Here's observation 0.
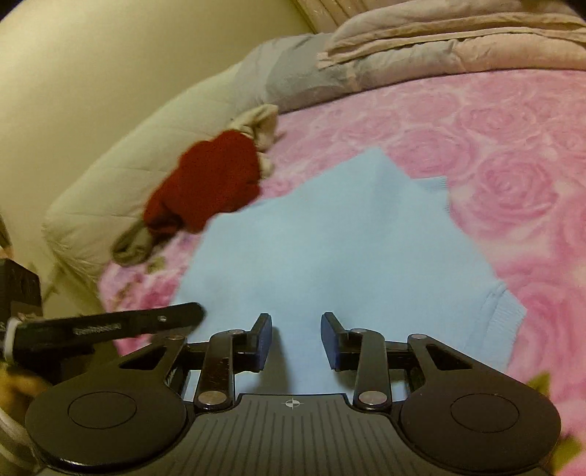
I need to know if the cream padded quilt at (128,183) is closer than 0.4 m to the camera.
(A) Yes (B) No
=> B
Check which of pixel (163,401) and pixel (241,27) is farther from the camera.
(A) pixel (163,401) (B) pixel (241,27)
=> B
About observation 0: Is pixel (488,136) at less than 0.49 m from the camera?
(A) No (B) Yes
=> B
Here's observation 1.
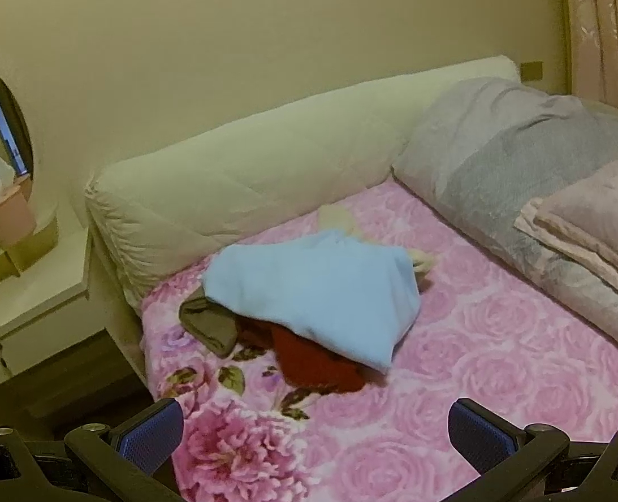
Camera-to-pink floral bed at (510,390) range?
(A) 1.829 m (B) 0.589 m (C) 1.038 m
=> B
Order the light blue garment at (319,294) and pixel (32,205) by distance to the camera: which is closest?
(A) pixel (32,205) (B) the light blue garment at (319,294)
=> B
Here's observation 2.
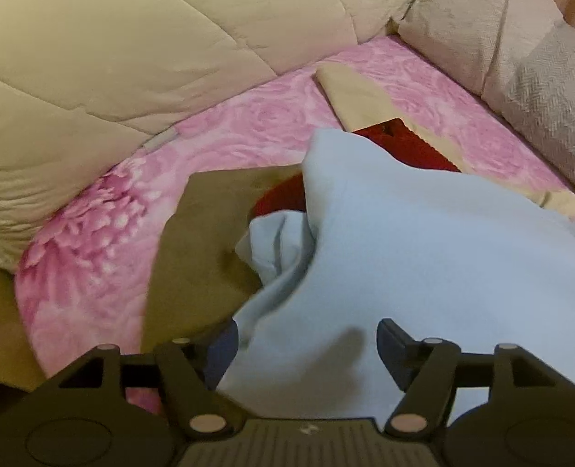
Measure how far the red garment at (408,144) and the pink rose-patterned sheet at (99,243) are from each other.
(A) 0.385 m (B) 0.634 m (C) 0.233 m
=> A
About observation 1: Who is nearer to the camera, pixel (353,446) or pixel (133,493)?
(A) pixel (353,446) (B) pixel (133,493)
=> B
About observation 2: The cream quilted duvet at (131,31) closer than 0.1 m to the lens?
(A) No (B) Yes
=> A
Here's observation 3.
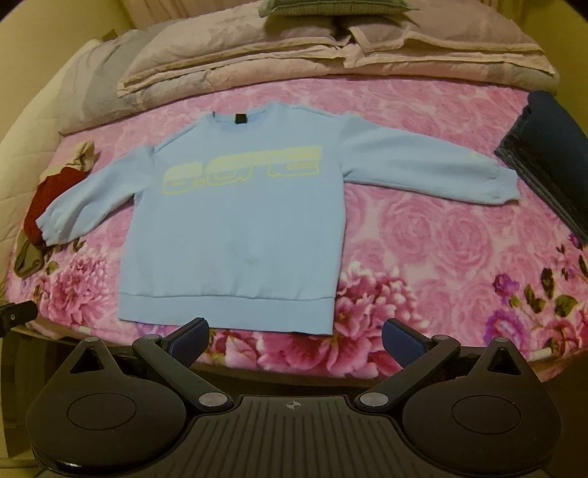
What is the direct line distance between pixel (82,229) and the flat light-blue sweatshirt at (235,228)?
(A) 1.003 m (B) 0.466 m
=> B
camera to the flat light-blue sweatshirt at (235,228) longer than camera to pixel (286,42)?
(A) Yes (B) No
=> B
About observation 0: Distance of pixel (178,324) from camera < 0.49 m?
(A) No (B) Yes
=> B
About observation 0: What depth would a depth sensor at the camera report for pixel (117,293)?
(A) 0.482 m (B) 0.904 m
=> A
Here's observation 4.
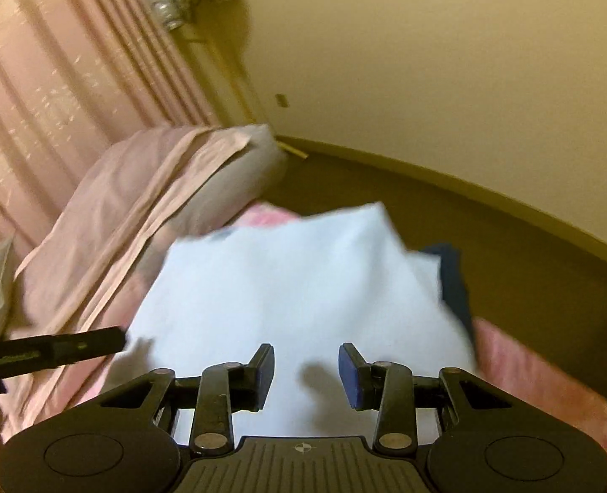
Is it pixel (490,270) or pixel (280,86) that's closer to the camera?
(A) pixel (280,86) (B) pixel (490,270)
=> B
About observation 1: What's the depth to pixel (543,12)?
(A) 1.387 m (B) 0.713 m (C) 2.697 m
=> A
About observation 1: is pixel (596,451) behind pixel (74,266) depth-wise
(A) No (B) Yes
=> A
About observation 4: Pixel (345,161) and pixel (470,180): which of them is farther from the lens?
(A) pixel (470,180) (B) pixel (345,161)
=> B
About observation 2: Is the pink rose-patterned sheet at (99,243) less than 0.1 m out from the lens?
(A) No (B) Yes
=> A
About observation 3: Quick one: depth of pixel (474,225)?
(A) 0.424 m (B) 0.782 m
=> A
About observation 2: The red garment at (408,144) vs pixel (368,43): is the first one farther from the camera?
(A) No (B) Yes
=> A
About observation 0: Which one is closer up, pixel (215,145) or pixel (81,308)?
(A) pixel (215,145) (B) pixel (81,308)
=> A
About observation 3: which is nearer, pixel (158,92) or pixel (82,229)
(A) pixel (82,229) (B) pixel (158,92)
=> A
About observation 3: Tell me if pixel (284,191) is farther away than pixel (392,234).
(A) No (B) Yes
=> B
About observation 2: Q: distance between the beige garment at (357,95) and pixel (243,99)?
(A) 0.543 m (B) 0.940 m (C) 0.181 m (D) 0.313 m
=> C
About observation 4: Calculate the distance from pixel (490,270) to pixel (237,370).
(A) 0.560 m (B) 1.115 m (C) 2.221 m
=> B
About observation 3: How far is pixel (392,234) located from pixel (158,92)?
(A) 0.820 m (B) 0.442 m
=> A
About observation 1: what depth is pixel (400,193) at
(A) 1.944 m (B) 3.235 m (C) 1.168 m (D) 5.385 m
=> C
